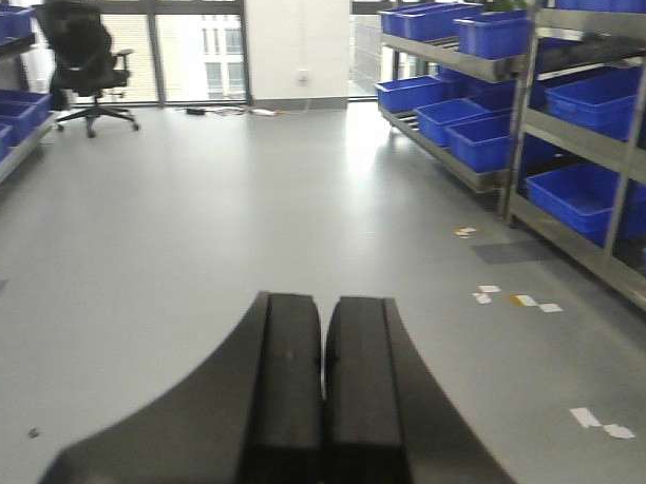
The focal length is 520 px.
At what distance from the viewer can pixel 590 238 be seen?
1.990 m

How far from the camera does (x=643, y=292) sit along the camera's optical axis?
67.68 inches

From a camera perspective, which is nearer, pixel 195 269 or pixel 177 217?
pixel 195 269

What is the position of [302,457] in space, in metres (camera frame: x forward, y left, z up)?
(0.077, 0.003, -0.031)

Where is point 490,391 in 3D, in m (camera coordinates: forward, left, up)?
(1.484, -0.460, -0.411)

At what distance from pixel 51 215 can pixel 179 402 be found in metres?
2.766

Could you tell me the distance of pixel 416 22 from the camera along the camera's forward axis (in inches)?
121.70

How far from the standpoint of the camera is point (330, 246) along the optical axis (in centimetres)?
225.2

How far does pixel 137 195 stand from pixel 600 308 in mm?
2196

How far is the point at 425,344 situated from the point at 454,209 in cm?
114.5

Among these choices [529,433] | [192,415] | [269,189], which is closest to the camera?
[192,415]

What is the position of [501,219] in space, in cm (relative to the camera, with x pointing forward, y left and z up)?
(254.4, -86.1, 10.8)

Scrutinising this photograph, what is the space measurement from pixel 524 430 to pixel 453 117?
2.224m

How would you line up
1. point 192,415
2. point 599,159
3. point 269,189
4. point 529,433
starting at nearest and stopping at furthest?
point 192,415 → point 529,433 → point 599,159 → point 269,189

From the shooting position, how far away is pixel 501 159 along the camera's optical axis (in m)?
2.529

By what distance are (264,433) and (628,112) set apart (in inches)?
82.38

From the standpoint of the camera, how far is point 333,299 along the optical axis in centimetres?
187.4

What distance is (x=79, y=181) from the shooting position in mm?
2960

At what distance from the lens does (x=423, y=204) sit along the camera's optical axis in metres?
2.694

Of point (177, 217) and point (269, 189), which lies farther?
point (269, 189)

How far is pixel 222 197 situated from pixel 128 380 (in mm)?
1416

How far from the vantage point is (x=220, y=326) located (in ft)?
5.655

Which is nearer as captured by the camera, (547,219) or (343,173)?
(547,219)
